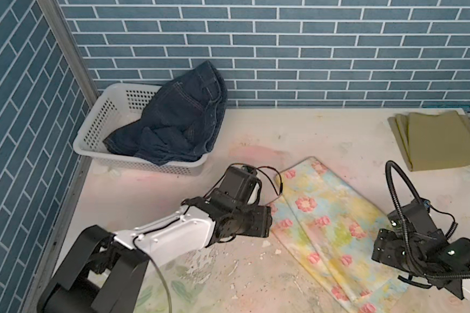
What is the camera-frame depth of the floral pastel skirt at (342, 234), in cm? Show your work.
True span ≈ 41.5 cm
Edges: (285, 168), (399, 299)
Span in pixels = √((399 - 285)² + (299 - 168)²) = 174 px
Focal length ≈ 400 px
Depth = focal length × true span / span in pixels = 400 × 41.5 / 174 = 95.4 cm
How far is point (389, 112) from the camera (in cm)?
123.5
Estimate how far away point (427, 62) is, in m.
1.154
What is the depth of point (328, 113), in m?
1.238
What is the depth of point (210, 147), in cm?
99.0
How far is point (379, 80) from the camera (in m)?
1.202
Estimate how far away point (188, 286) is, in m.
0.884
